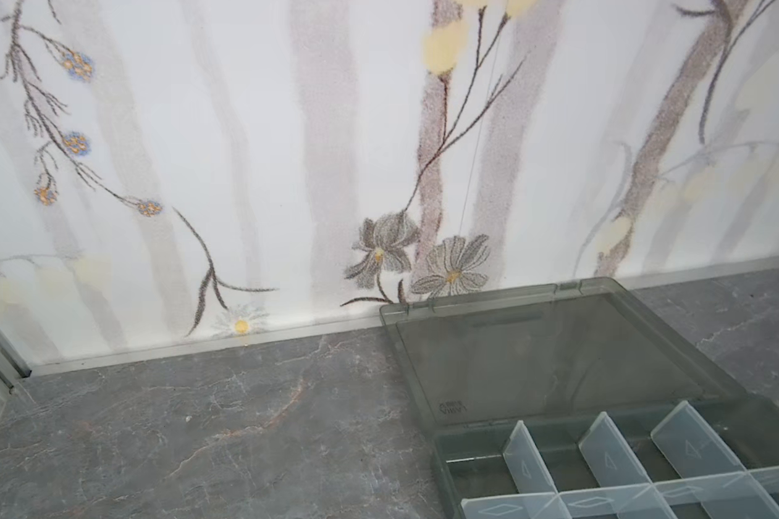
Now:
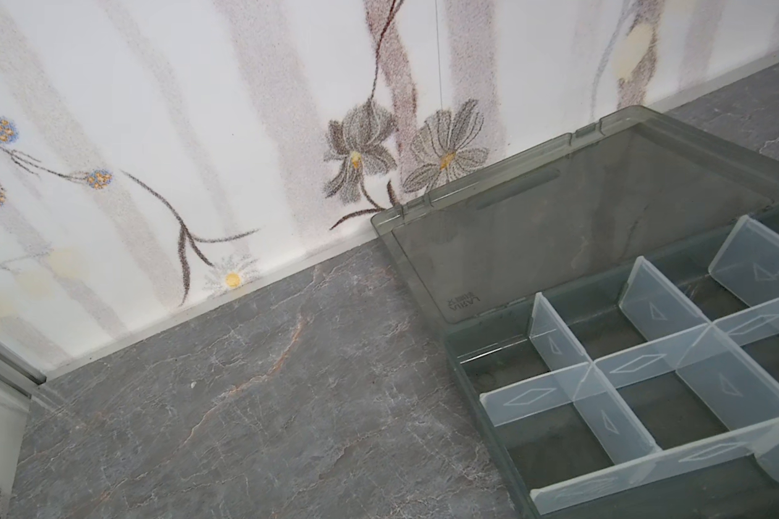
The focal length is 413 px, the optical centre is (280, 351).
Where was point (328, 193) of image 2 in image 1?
[347, 275]
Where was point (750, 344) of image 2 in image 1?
[676, 506]
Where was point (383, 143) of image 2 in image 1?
[405, 248]
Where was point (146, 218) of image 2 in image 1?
[180, 253]
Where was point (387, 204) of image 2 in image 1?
[395, 299]
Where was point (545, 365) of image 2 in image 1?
[513, 483]
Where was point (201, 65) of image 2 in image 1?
[272, 144]
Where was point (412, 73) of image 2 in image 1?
[442, 201]
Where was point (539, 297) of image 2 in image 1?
[520, 424]
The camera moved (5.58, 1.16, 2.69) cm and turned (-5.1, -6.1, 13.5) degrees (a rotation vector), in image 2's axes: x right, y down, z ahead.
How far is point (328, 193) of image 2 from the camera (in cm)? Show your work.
Same point in image 1: (347, 275)
Lens distortion: small, but non-square pixels can throw off triangulation
Estimated depth ≈ 47.7 cm
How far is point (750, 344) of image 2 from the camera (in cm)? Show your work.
Same point in image 1: (676, 506)
Lens distortion: small, but non-square pixels can throw off triangulation
Estimated depth ≈ 28.9 cm
